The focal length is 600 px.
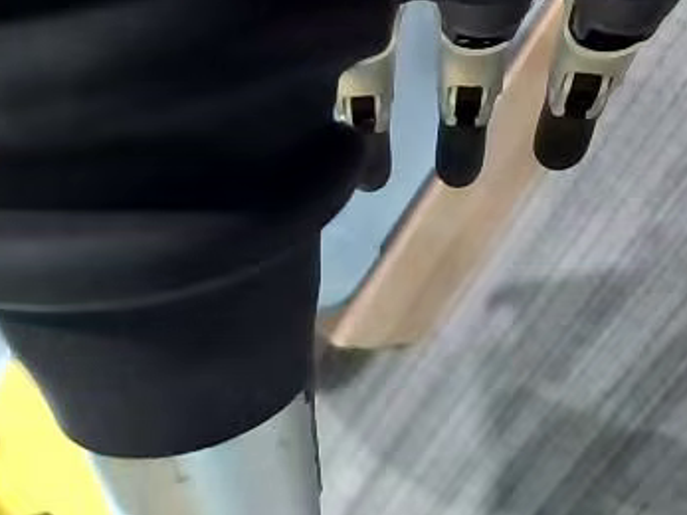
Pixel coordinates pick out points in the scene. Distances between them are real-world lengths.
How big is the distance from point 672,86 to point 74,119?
62.0cm

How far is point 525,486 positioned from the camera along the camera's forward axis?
581 mm

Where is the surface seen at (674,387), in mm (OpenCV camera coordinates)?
(308, 120, 527)

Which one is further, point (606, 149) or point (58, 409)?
point (606, 149)

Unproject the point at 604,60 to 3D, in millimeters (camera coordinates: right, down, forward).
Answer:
(58, -43, 133)

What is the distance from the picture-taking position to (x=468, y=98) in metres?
0.168

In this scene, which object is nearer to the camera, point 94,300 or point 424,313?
point 94,300

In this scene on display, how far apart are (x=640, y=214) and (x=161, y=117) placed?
23.19 inches

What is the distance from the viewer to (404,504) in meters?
0.642

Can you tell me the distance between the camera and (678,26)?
1.814 feet

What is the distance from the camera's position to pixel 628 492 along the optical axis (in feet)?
1.761

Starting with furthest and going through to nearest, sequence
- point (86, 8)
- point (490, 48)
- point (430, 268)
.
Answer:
point (430, 268)
point (490, 48)
point (86, 8)

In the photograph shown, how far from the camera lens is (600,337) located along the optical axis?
56.1cm

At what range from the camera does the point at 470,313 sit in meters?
0.624

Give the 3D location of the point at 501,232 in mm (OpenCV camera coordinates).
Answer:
(167, -26, 616)

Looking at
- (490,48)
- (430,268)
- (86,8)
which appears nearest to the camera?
(86,8)

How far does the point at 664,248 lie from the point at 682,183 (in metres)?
0.061

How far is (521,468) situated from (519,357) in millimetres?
114

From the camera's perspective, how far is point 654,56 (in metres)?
0.561

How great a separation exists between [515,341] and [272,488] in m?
0.572

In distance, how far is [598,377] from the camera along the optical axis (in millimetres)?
558

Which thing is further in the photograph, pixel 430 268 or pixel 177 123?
pixel 430 268

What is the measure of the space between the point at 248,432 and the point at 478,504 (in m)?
0.617
